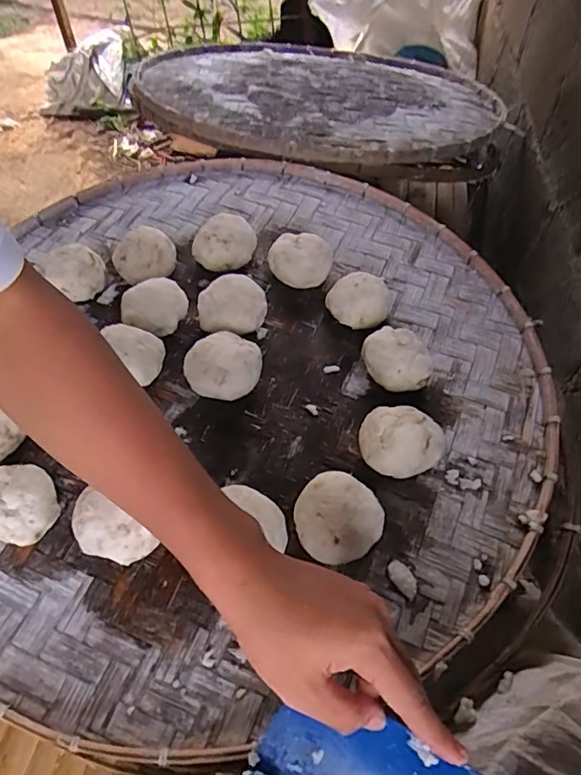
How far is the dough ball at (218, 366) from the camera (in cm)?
55.9
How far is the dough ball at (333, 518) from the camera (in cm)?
47.4
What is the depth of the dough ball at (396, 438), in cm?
51.7
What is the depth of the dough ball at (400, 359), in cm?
58.0
